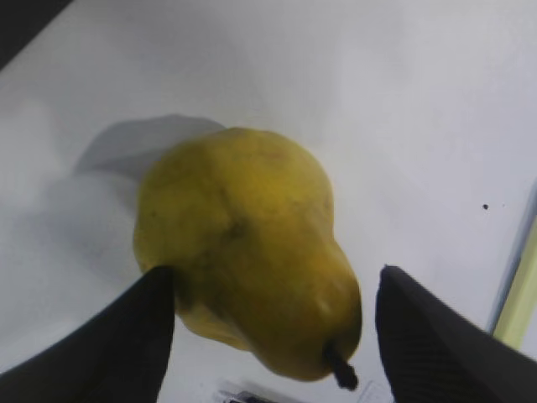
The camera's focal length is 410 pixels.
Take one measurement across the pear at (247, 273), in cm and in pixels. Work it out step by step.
Real size: about 7.2 cm
Edges: (209, 134), (275, 372)
Size in pixels = sqrt((275 - 209)^2 + (372 - 134)^2) = 247 px
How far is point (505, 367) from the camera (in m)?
0.07
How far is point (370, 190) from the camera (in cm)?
19.0
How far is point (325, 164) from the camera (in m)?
0.18
